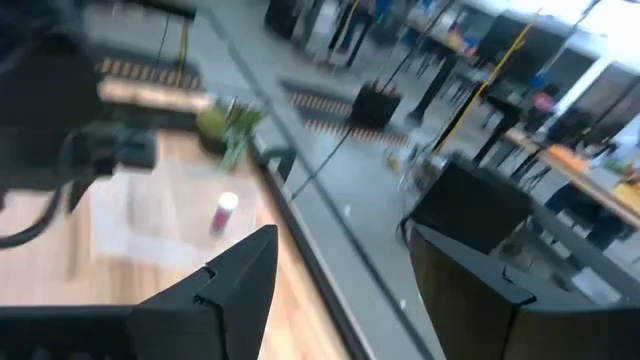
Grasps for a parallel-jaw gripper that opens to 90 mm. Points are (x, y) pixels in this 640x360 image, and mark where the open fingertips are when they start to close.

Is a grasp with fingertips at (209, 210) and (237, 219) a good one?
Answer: Yes

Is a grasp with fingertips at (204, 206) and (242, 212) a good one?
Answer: Yes

